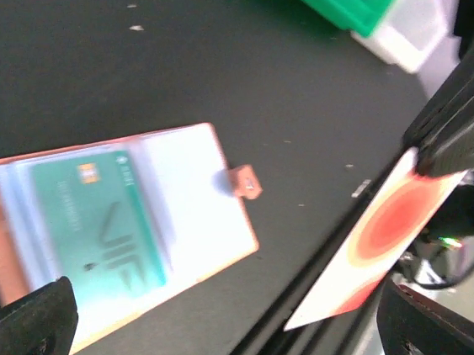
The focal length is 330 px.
How wide does the teal card measure in centimeters?
That'd be about 5.3cm.

Figure out the length of the teal card. In centimeters, please.
I make the teal card about 8.2cm.

closer to camera: the green plastic bin or the teal card?
That would be the teal card.

